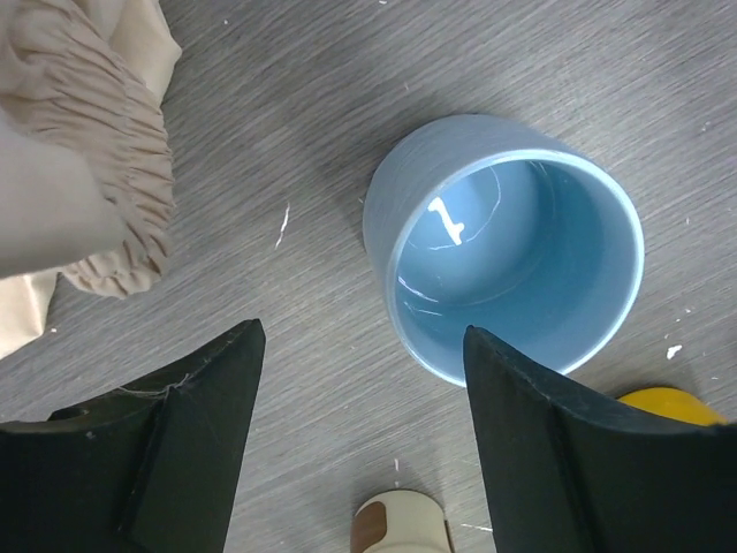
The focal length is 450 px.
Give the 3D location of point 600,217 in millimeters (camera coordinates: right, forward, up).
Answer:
(85, 165, 23)

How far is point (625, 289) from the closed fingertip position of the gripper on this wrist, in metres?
0.095

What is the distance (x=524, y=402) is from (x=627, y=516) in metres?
0.032

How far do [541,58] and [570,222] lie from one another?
7.7cm

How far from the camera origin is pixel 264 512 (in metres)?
0.309

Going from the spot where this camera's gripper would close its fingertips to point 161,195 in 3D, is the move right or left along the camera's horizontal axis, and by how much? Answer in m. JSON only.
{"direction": "left", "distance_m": 0.063}

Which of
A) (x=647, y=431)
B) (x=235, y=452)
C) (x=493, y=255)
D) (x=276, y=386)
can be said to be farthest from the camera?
(x=276, y=386)

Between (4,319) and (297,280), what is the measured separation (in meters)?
0.150

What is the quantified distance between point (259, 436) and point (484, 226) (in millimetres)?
187

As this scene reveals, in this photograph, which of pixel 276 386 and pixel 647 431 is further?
pixel 276 386

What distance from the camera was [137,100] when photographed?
0.462 ft

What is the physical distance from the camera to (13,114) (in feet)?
0.337

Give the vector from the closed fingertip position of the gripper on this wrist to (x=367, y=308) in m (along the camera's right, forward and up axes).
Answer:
(0.002, 0.101, 0.000)

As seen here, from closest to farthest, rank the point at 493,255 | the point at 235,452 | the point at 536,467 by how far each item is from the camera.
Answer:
the point at 536,467
the point at 235,452
the point at 493,255

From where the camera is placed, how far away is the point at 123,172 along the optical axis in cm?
13.2

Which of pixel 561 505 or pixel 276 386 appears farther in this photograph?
pixel 276 386

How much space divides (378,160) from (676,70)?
0.476 feet

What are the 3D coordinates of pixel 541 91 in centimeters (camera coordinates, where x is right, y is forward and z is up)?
(8.1, 21.0, 8.8)

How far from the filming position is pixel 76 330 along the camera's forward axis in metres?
0.251

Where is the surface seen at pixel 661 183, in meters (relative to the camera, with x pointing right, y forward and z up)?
(0.150, 0.228, 0.048)

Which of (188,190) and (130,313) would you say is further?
(130,313)

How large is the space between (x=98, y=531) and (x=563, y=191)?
0.670 feet

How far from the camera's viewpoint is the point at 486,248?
0.775 ft

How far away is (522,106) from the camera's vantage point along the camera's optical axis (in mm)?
212

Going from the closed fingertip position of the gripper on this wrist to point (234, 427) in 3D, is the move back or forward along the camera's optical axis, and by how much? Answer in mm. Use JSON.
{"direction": "back", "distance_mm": 32}

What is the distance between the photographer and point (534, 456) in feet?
0.283

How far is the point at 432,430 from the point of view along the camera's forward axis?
0.936 ft
